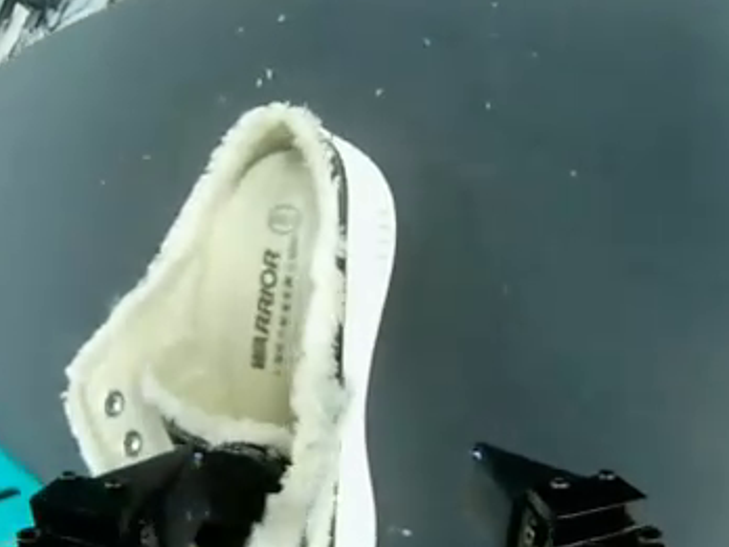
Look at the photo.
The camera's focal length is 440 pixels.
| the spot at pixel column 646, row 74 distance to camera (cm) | 16 |
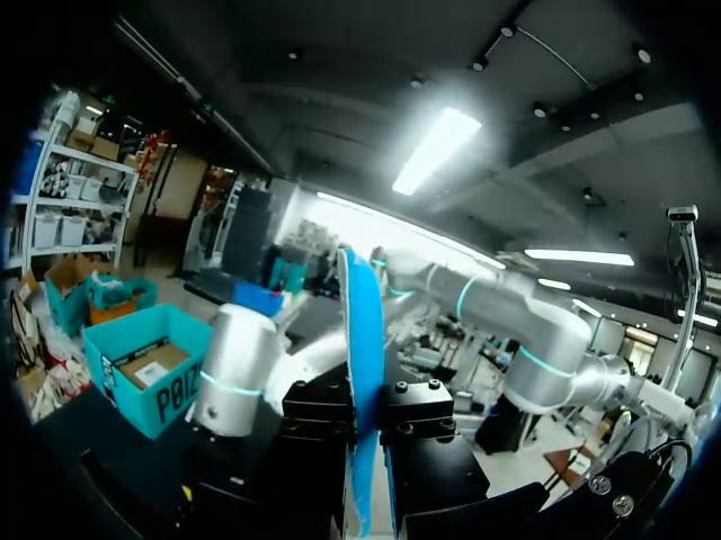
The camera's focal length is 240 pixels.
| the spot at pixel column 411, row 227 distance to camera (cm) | 489 |
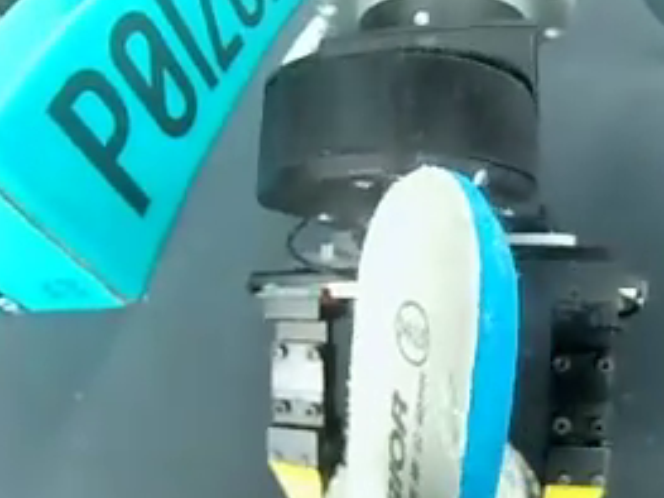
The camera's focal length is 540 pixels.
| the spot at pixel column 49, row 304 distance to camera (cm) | 35 |
